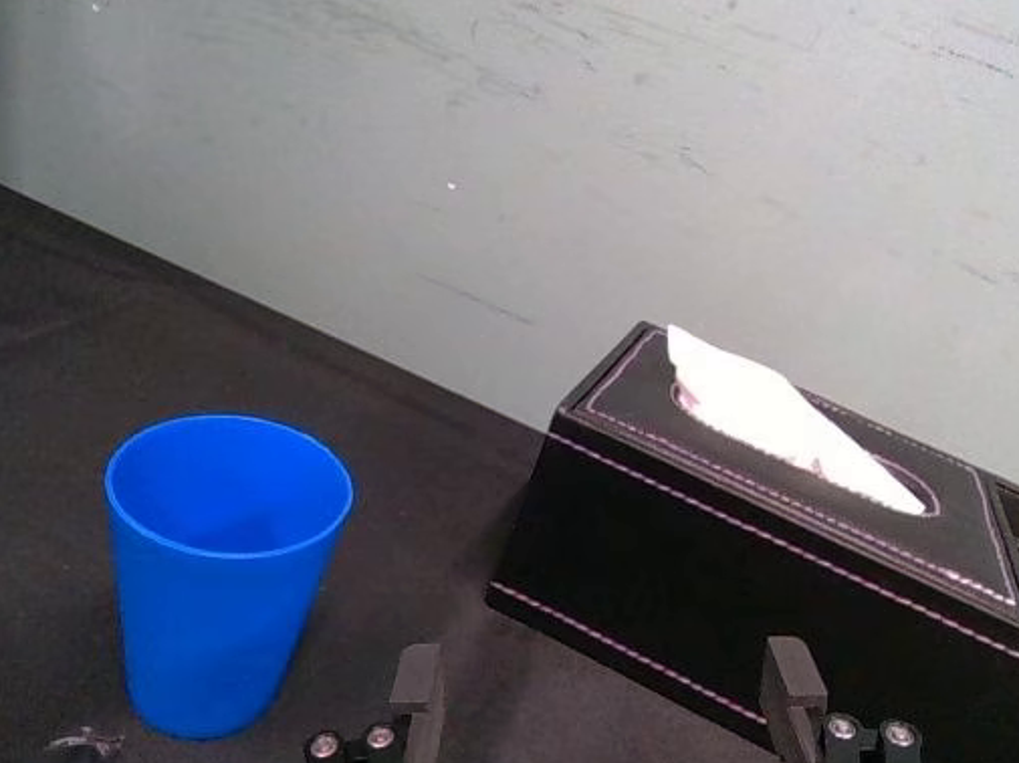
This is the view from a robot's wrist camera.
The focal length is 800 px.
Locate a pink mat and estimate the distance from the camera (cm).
This image doesn't seem to have a pink mat in it.
